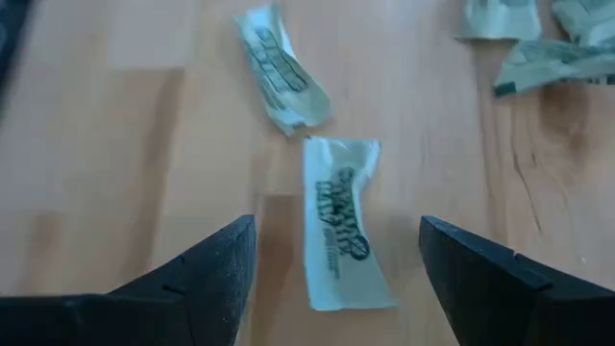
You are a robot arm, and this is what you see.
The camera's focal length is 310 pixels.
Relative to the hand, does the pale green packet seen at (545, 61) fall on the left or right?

Right for the pale green packet seen at (545, 61).

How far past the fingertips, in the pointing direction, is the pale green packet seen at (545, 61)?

Around 27 mm to go.

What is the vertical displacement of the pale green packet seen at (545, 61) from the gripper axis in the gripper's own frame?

Shift 54 mm up to line up.

